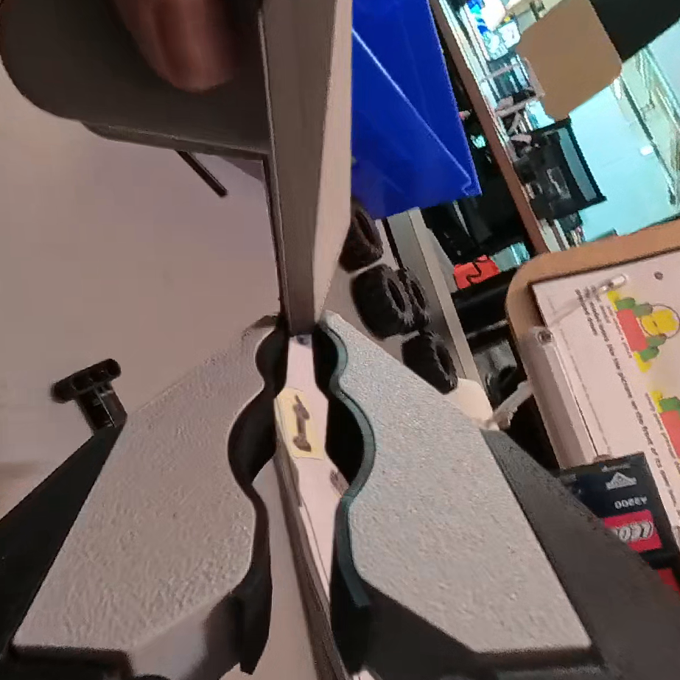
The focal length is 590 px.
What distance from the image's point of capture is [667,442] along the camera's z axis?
45.9 cm

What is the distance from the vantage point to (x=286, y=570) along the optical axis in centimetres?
25.3

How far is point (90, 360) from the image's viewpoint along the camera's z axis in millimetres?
203

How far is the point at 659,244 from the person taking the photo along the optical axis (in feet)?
1.697

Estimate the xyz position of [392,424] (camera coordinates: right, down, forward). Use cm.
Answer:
(0.8, 1.4, 9.6)

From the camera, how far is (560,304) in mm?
497

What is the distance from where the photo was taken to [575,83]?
189.6 cm

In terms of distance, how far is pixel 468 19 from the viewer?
4892mm

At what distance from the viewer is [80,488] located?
3.15 inches

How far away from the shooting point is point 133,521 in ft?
0.248
